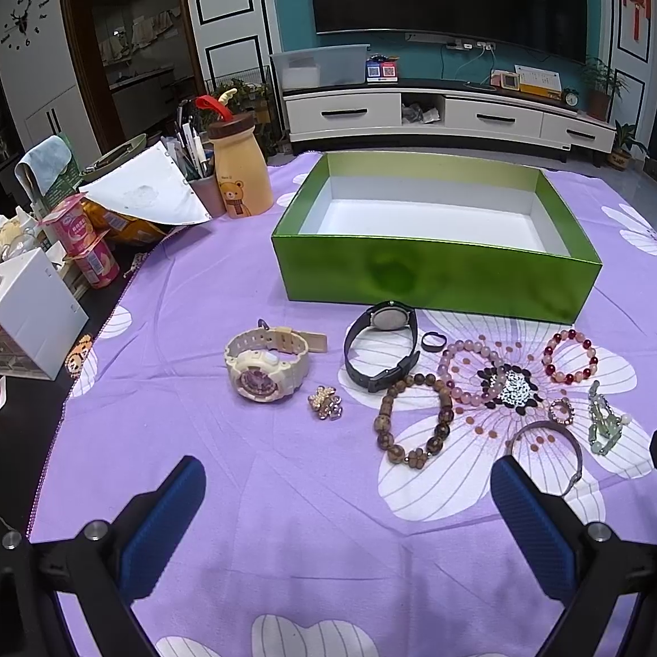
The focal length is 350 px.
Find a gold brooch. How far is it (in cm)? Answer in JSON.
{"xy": [325, 403], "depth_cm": 24.1}
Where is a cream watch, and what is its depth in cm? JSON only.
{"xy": [264, 370], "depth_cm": 23.1}
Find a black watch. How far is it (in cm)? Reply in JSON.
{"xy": [383, 344], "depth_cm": 28.2}
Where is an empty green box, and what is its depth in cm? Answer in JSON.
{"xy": [437, 276], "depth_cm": 26.9}
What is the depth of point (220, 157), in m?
0.37
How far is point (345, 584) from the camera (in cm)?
17.5
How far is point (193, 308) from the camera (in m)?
0.33
